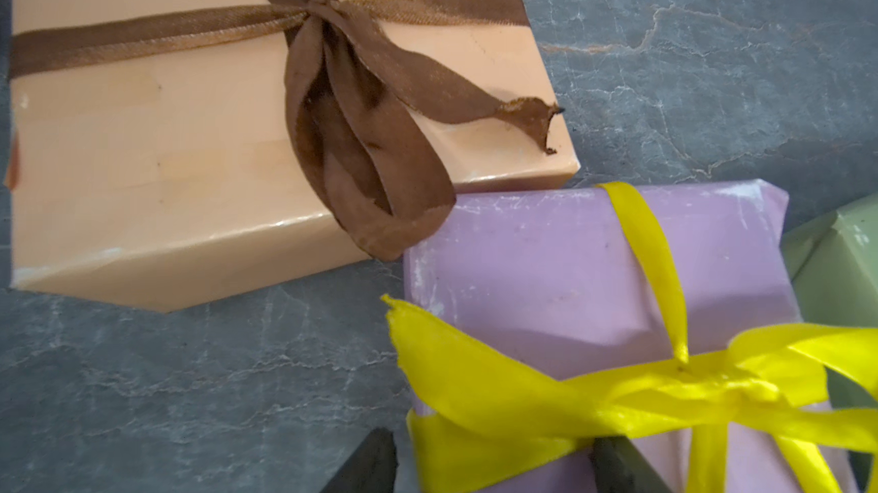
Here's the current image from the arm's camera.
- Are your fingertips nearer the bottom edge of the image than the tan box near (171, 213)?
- yes
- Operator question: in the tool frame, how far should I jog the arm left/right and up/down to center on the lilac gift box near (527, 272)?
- right by 1.2 centimetres, up by 3.7 centimetres
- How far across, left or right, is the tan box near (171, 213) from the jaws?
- left by 9.2 centimetres
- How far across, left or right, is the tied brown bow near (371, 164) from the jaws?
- left by 3.5 centimetres
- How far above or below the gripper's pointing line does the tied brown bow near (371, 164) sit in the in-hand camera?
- up by 6.4 centimetres
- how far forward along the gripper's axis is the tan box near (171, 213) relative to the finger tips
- approx. 3.2 centimetres
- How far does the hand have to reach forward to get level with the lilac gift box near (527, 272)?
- approx. 2.7 centimetres
